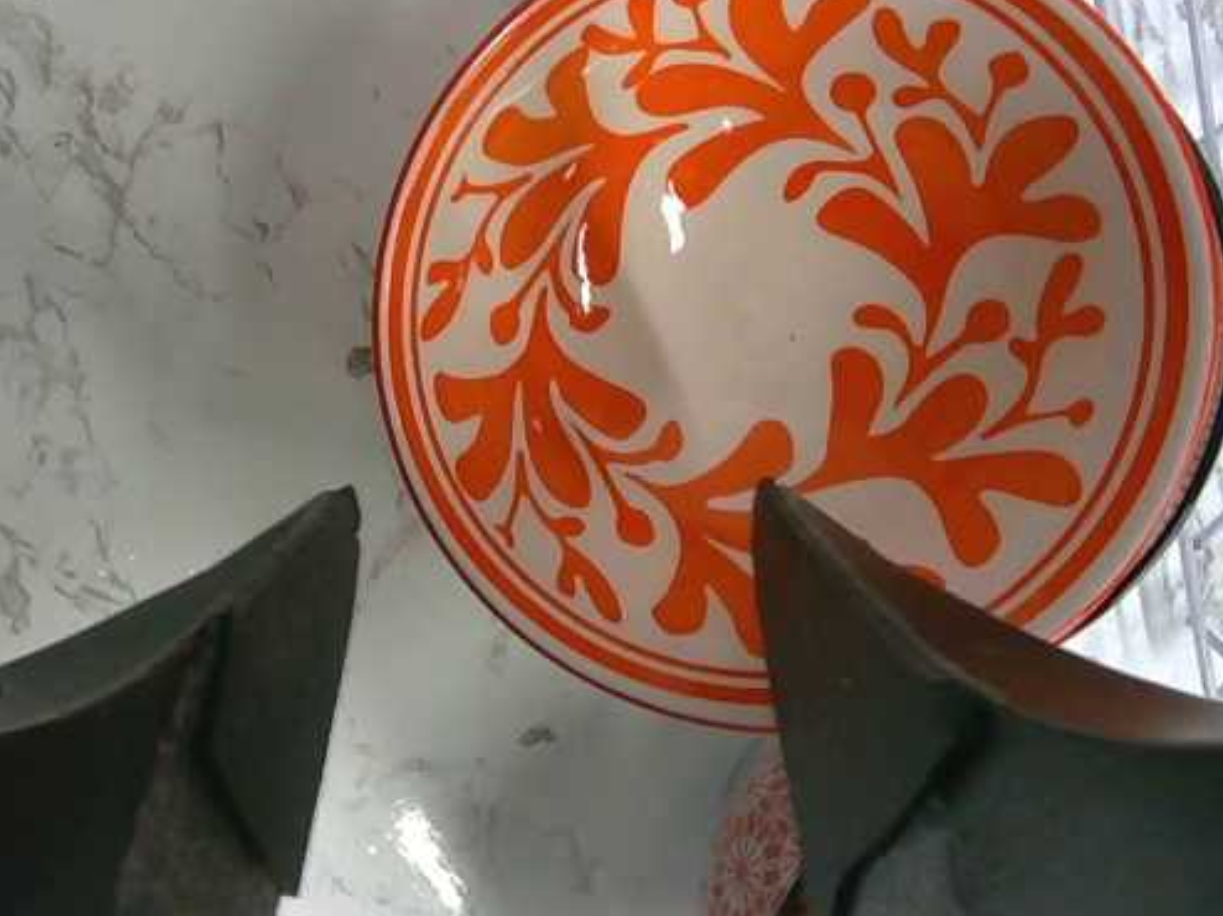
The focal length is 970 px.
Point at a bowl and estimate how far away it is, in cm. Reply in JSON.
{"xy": [798, 283], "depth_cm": 17.7}
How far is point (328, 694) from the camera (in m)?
0.127
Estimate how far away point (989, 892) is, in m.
0.068
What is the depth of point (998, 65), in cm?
13.9
